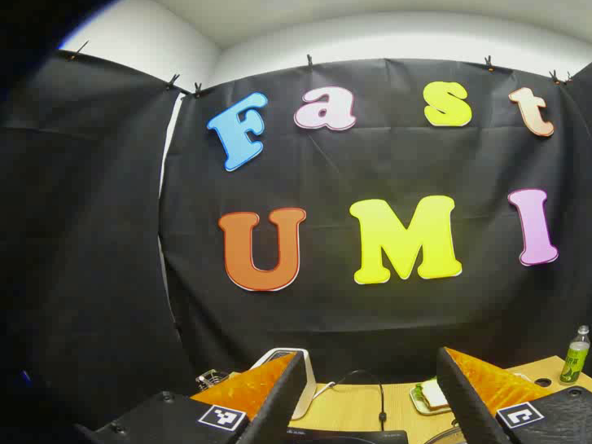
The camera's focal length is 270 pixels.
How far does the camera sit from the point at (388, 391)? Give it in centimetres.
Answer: Around 55.2 cm.
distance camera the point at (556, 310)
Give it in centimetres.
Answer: Around 47.1 cm.
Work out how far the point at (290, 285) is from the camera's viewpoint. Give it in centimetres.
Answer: Around 80.6 cm.
